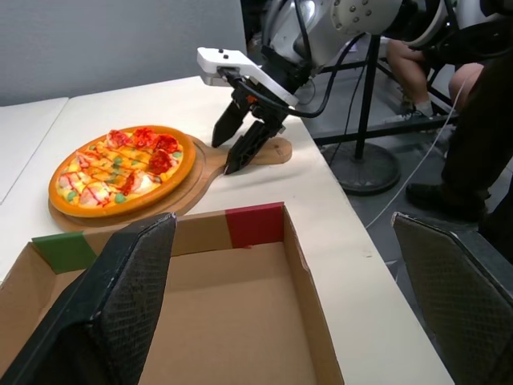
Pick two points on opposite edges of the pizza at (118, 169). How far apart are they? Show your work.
Physical span ≈ 16.1 cm
Edges: (54, 204), (185, 135)
Span in the image = √((185 − 54)² + (204 − 135)²) = 148 px
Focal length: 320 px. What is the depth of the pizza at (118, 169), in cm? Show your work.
Depth = focal length × physical span / span in the image = 320 × 16.1 / 148 = 34.8 cm
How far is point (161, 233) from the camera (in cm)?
8.6
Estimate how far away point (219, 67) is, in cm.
30.8
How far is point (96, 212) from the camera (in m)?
0.308
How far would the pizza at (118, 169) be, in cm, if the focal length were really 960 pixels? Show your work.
Depth = focal length × physical span / span in the image = 960 × 16.1 / 148 = 104.4 cm
